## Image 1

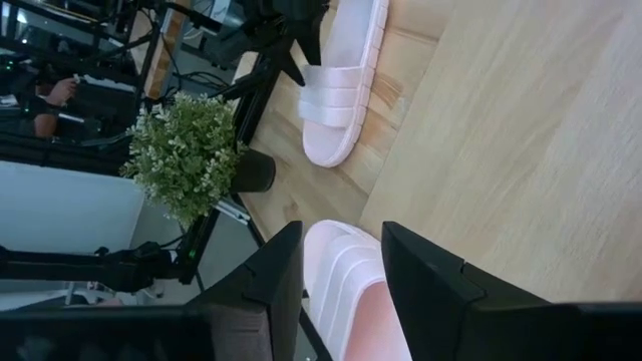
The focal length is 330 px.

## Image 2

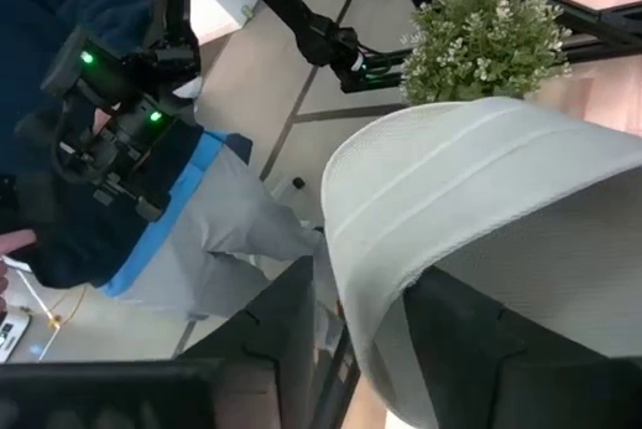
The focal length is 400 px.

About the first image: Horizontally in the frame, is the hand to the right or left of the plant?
Right

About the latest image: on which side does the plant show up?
Right

